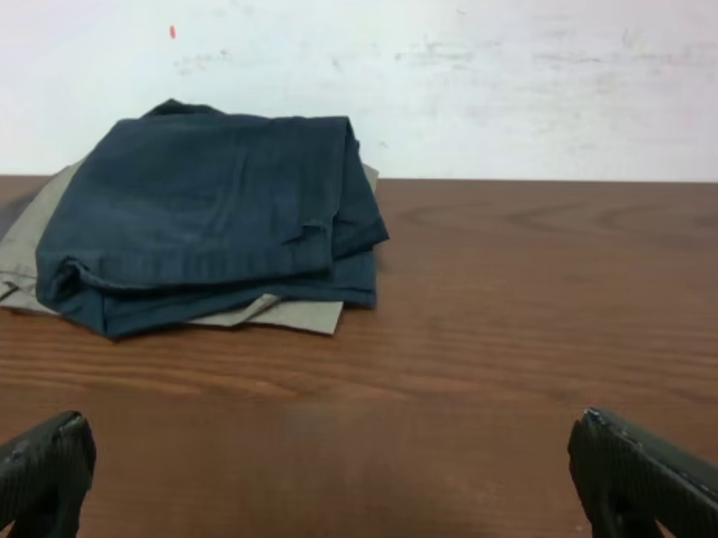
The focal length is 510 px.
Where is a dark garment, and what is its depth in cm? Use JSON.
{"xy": [218, 212], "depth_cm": 39.0}
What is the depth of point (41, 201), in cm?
44.9
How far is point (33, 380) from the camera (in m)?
0.329
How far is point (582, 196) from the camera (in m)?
0.566
